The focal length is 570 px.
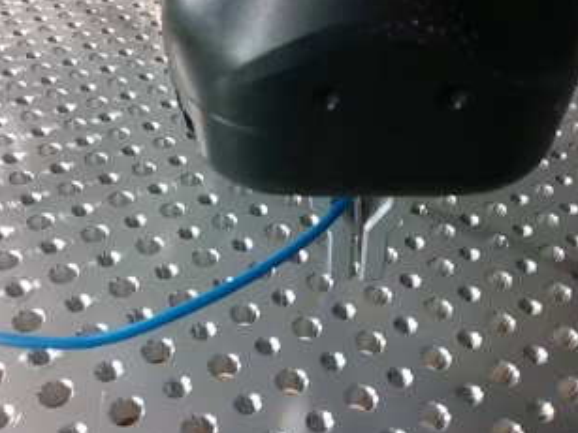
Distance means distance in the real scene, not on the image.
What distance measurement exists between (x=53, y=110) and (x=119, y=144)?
4.0cm

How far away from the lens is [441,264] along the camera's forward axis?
0.202 meters

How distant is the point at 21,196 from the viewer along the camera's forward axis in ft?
0.705

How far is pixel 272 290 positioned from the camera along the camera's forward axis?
186 millimetres

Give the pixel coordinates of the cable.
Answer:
(189, 305)

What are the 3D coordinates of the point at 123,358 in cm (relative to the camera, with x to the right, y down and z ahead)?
(-4.7, 4.1, 16.4)

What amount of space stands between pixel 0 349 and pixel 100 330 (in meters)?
0.027

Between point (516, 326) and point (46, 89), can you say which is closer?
point (516, 326)

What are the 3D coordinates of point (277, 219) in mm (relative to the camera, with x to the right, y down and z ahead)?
(-4, 1, 213)

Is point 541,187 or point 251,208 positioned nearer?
point 251,208

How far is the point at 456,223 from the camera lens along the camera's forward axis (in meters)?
0.217

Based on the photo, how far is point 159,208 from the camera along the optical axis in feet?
0.702

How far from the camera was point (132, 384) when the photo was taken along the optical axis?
0.518 ft

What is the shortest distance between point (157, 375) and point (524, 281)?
0.126m

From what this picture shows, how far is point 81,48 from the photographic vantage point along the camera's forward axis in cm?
30.4

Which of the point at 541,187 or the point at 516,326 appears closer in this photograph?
the point at 516,326

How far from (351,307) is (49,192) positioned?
0.393ft

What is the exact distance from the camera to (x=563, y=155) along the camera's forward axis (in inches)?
10.21
